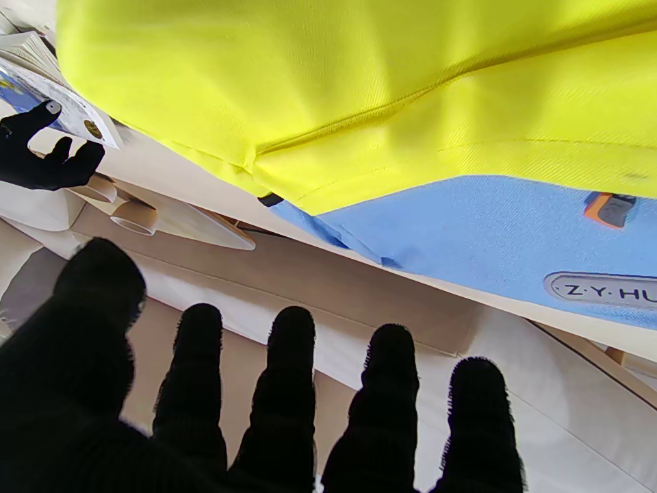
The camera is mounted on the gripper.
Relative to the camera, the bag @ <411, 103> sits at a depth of 0.169 metres.
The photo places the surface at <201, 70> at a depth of 0.174 metres.
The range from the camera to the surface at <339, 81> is 0.176 metres.
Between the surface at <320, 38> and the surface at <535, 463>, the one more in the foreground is the surface at <320, 38>.
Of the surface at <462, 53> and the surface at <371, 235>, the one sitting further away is the surface at <371, 235>.
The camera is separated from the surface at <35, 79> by 0.368 metres.
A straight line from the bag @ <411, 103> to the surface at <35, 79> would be 0.420 metres long.
